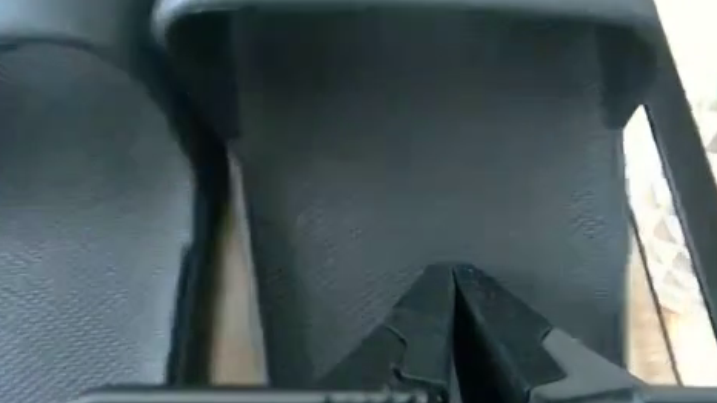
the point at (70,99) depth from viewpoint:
12.3 centimetres
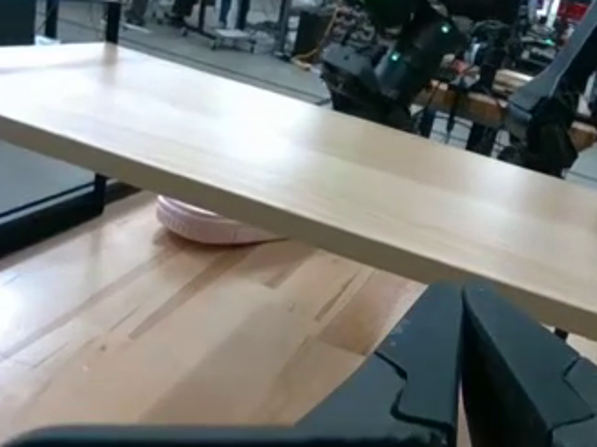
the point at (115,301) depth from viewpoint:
43.6 centimetres
